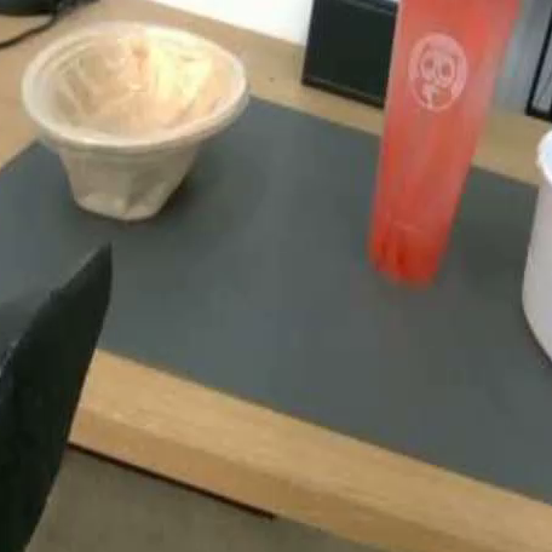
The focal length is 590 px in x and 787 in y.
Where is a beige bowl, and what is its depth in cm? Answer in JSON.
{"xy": [124, 97], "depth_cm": 51.5}
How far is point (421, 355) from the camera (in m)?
0.40
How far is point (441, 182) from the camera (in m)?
0.42
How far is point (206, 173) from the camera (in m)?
0.53
